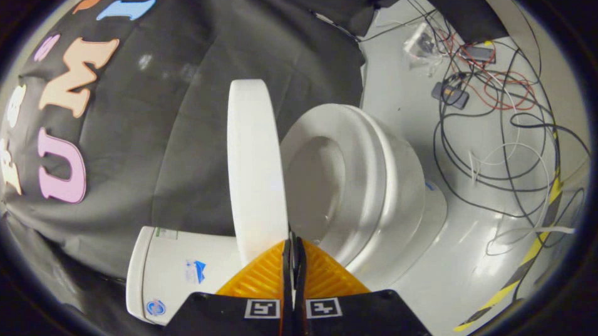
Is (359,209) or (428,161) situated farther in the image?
(428,161)

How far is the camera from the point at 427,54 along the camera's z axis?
471 millimetres

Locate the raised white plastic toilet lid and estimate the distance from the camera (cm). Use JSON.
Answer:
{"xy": [255, 168], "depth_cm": 14.0}

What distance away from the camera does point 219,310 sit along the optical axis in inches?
2.27

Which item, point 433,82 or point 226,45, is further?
point 226,45

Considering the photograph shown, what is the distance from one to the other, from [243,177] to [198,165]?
0.573 m

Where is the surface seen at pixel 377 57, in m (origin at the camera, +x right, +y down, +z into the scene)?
(0.358, -0.567, 0.750)

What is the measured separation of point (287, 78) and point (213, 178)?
0.489 meters

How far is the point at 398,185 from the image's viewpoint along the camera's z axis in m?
0.191

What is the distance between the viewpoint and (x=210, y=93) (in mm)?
606

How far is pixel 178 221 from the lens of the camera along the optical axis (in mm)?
620

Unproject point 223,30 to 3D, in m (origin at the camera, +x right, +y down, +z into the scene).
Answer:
(-0.285, -0.597, 0.573)

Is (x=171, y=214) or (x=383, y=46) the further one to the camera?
(x=383, y=46)

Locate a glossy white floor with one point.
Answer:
(473, 256)

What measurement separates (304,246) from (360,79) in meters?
0.880

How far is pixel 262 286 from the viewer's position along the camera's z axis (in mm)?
87

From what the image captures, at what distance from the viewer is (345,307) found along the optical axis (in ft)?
0.206

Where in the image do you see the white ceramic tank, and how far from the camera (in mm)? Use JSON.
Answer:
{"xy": [175, 281], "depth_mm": 301}

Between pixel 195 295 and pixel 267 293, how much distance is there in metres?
0.035

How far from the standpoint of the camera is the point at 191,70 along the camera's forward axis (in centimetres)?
56.1

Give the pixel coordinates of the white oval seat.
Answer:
(354, 181)
